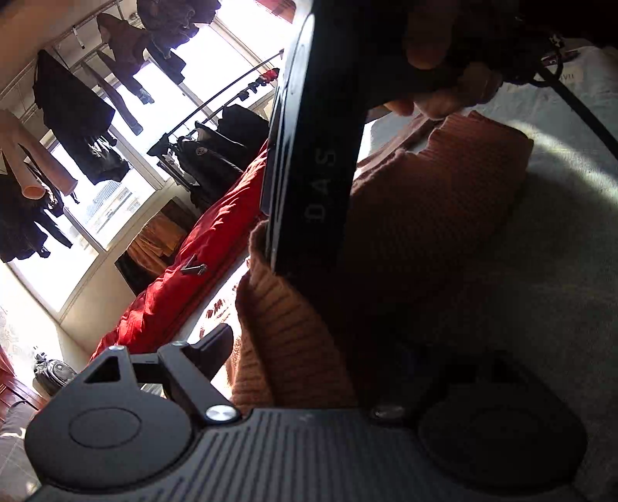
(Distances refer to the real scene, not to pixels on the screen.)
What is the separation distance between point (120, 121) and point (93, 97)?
0.977 m

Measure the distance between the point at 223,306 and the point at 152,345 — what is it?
1.240 ft

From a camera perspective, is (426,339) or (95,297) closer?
(426,339)

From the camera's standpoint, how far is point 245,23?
2.101m

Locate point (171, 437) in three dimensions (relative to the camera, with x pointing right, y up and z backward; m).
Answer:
(-0.029, -0.038, -0.049)

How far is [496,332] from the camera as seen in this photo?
0.133 m

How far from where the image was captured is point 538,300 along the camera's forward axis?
4.85 inches

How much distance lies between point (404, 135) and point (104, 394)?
0.584m

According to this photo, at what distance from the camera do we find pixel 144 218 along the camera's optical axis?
7.121 ft

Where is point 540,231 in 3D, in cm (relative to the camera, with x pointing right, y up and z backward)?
(16.0, 2.0, -14.8)

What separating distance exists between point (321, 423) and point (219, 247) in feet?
2.558

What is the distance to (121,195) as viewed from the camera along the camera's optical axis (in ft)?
6.947

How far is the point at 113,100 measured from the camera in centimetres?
153.1

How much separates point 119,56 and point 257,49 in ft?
5.138

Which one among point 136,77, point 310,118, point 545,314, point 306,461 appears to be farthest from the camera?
point 136,77

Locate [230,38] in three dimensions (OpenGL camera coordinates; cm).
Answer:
(-78.7, 231.8, -226.4)

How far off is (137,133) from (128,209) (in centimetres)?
66.8

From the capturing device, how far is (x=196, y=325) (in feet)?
2.028

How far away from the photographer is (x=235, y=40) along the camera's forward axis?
7.510 ft

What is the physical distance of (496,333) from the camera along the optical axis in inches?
5.23

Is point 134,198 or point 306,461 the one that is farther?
point 134,198

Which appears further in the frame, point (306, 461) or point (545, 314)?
point (545, 314)

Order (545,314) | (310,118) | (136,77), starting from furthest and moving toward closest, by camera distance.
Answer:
(136,77), (545,314), (310,118)
